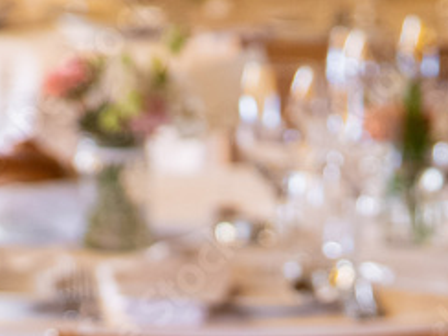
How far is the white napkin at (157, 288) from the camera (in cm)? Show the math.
Edges: (97, 284), (234, 282)
Physical size ≈ 15.5 cm
Size in pixels = √((234 - 97)² + (284 - 282)²) = 137 px
Focal length ≈ 4480 px
Depth = focal length · physical size / size in pixels = 4480 · 15.5 / 137 = 506.9 cm
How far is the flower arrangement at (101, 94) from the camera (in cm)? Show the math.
Edges: (43, 94), (175, 94)
Physical size ≈ 15.9 cm
Size in pixels = 175 - 43 = 132 px
Depth = focal length · physical size / size in pixels = 4480 · 15.9 / 132 = 539.6 cm
